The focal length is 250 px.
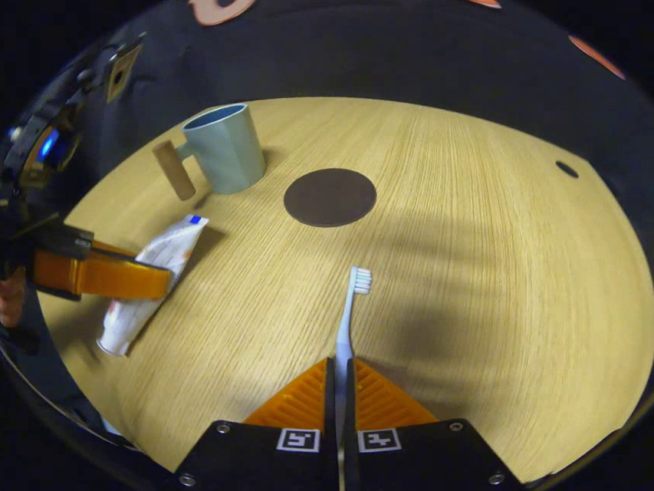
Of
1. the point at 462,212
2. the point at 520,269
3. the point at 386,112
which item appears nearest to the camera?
the point at 520,269

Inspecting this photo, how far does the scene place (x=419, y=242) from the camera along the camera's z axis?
183 mm

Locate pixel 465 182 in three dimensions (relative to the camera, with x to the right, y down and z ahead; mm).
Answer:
(148, -79, 226)

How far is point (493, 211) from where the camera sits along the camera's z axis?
196 millimetres

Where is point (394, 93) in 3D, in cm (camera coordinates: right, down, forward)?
(13.2, -35.6, 39.9)

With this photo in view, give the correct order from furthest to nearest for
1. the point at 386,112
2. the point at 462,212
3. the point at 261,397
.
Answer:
1. the point at 386,112
2. the point at 462,212
3. the point at 261,397

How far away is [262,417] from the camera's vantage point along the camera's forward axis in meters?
0.070

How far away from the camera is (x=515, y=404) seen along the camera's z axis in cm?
9.1

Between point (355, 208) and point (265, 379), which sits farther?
point (355, 208)

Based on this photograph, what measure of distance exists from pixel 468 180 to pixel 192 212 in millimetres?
305

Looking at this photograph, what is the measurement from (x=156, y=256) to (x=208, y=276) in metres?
0.049

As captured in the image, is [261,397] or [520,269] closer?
[261,397]

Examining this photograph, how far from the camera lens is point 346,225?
0.200 meters

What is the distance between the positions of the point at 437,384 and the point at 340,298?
9.1cm

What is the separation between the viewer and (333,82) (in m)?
0.429

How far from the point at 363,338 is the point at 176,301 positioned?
149 mm

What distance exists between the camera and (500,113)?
0.310 meters

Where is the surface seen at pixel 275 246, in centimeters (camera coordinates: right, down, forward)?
(-4.1, 0.1, 19.5)

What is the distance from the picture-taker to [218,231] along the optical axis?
0.214m

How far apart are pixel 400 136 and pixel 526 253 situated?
24.1cm

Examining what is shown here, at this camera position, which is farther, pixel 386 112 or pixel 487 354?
pixel 386 112

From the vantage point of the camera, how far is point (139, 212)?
0.870ft

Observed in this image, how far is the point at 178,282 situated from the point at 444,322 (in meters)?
0.210
